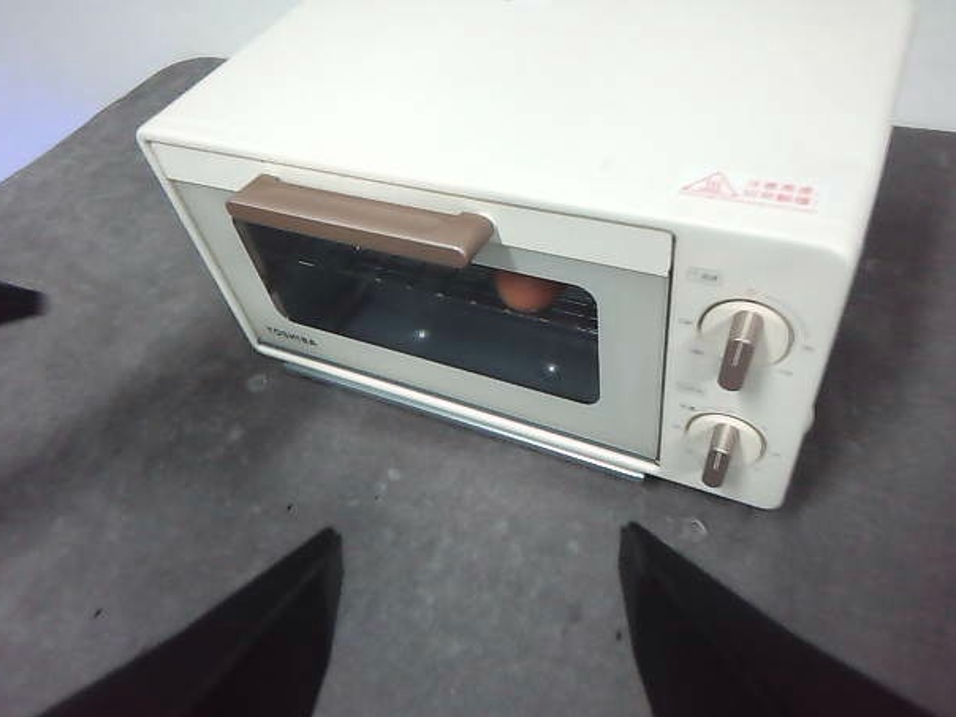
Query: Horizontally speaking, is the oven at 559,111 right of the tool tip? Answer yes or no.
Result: yes
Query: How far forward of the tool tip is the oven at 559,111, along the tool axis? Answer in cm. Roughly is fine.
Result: 25 centimeters
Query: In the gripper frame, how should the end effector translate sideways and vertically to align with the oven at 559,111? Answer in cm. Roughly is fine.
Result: right by 4 centimeters and up by 7 centimeters
